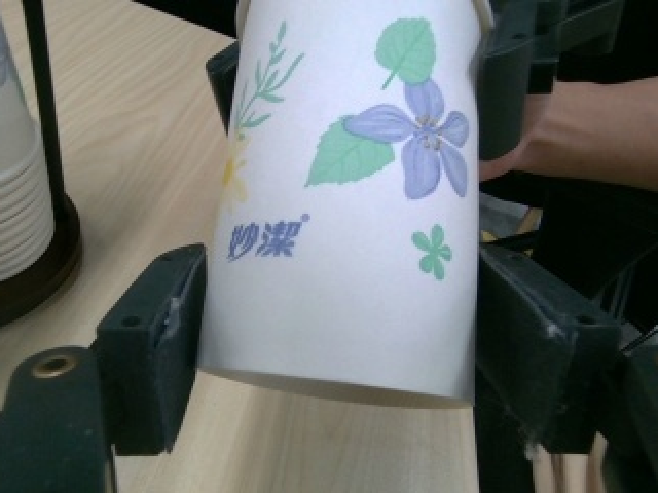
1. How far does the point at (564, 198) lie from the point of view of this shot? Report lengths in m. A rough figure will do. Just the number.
0.38
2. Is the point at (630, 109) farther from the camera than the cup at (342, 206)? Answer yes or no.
Yes
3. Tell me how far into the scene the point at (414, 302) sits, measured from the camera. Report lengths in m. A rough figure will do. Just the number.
0.07
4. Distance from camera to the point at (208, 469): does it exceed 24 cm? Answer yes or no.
No
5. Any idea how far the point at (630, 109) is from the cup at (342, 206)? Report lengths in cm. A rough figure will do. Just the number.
32
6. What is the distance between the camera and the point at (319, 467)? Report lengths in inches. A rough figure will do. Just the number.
7
